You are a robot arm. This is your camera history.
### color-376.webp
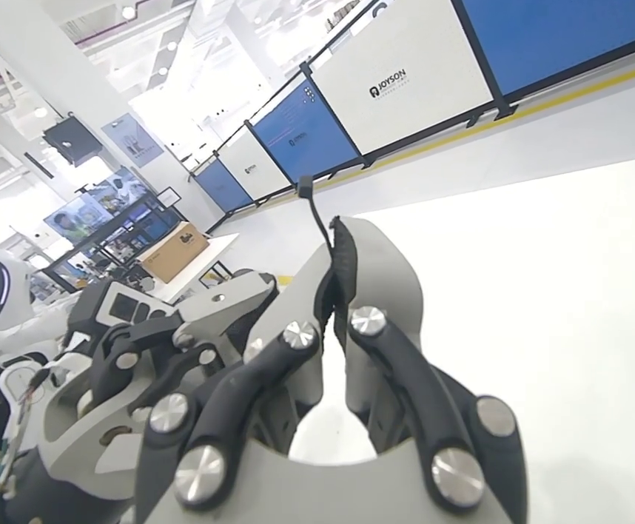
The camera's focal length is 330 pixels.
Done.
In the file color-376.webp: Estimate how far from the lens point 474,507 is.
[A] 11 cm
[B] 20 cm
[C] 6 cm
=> [C] 6 cm
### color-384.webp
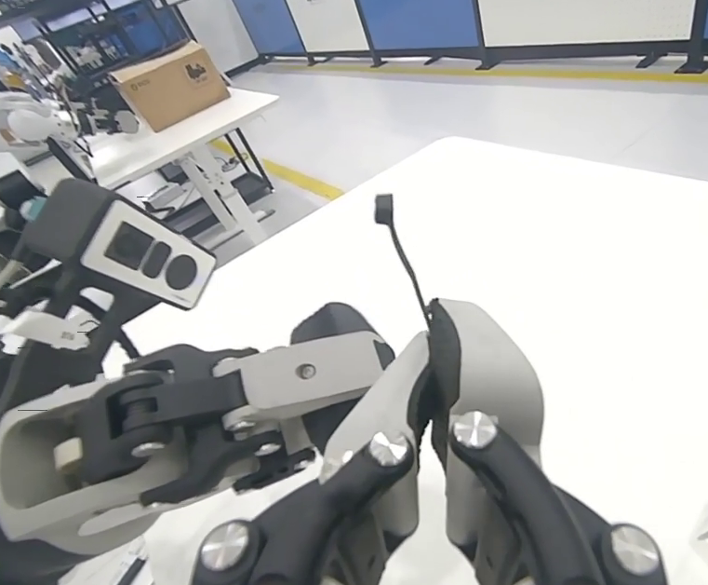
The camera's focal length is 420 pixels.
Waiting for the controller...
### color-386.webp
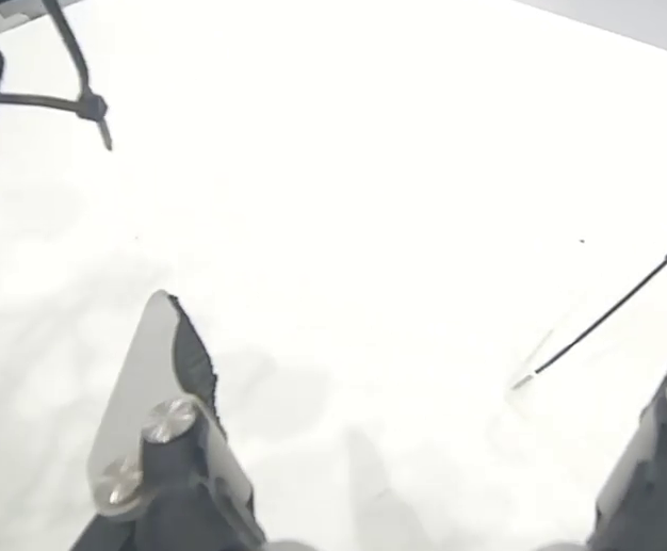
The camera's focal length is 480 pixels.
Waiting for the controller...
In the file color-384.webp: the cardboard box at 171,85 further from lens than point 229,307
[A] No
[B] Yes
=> [B] Yes
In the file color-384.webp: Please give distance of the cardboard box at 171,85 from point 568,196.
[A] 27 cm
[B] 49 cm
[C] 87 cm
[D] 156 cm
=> [D] 156 cm
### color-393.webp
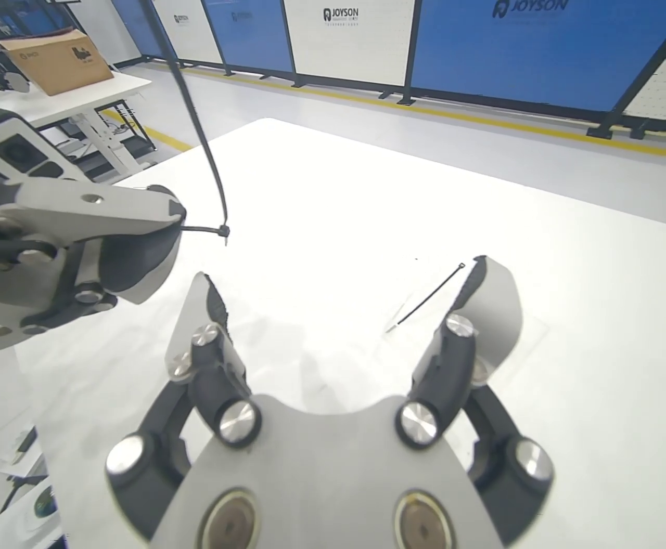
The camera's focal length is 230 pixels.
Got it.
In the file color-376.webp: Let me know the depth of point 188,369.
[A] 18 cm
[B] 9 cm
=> [A] 18 cm
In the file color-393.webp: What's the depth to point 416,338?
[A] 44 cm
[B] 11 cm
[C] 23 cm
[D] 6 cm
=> [C] 23 cm
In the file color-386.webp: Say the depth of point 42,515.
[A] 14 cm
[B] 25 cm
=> [B] 25 cm
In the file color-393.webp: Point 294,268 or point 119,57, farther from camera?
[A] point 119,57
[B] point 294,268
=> [A] point 119,57
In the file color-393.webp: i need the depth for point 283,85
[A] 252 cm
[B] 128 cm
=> [A] 252 cm
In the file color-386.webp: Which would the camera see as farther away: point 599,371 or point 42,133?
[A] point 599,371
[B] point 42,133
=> [B] point 42,133
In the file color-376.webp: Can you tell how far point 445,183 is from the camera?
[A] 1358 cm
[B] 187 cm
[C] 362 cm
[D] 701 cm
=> [B] 187 cm
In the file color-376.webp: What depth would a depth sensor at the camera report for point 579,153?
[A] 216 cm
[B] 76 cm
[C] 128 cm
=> [C] 128 cm
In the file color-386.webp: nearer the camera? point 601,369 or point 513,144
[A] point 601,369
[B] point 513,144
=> [A] point 601,369
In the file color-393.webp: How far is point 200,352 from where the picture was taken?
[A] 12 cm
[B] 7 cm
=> [B] 7 cm
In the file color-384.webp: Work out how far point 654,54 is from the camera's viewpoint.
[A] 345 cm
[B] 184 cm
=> [B] 184 cm
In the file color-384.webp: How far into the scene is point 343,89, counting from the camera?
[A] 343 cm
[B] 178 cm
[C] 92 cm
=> [A] 343 cm
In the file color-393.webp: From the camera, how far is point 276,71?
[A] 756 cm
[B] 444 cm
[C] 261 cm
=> [C] 261 cm
